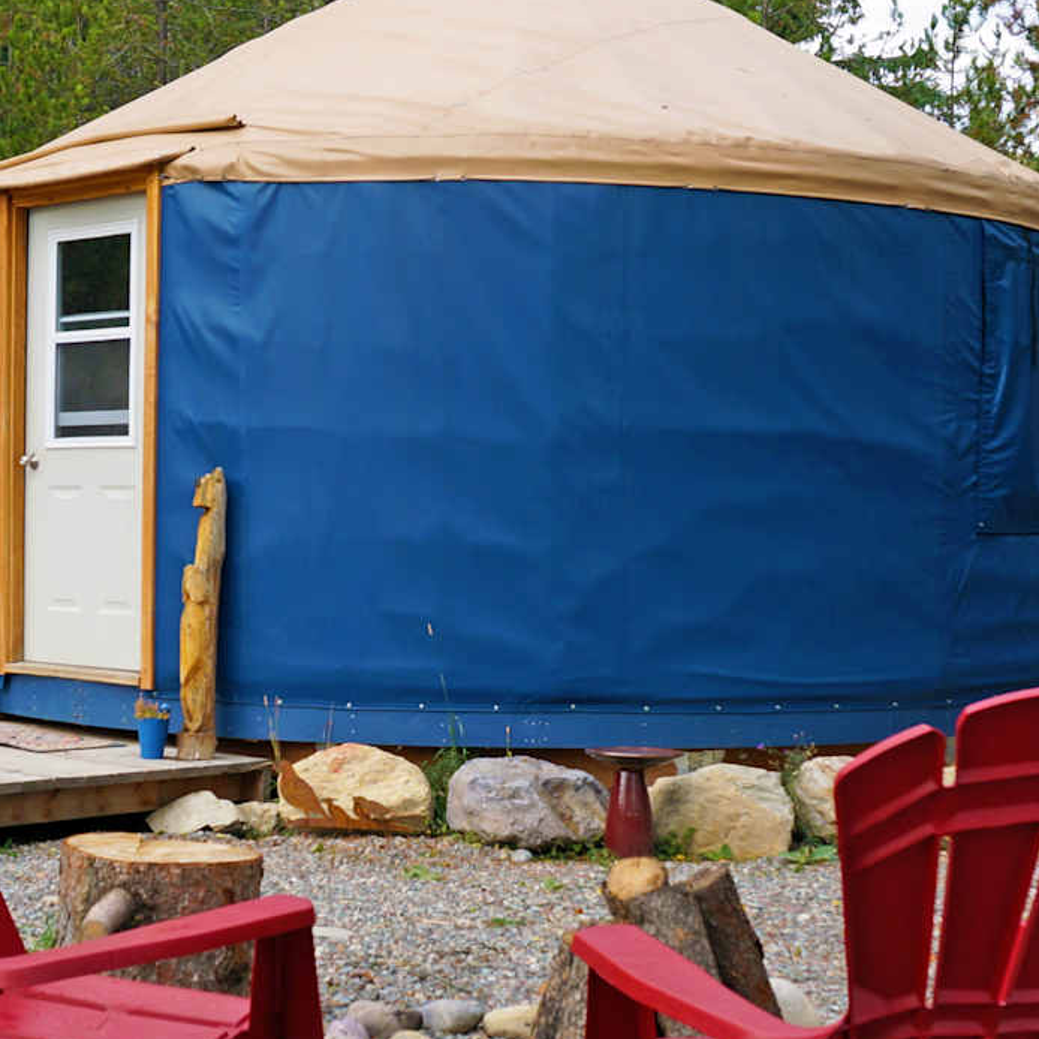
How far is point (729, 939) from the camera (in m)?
2.865
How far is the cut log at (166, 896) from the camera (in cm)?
314.8
